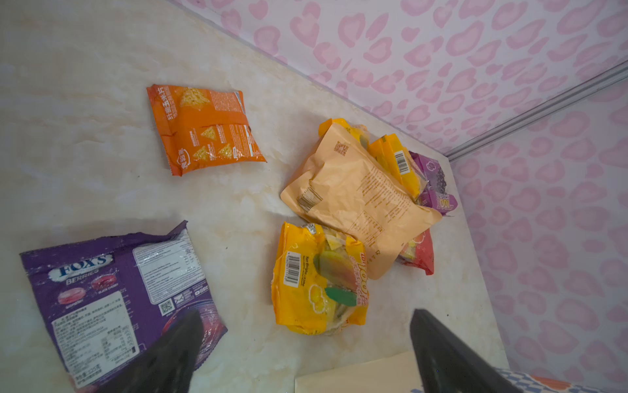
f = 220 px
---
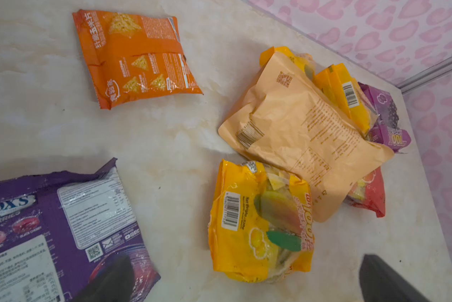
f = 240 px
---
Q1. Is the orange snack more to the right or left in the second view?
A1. left

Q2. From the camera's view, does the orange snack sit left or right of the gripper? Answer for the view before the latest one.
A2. left

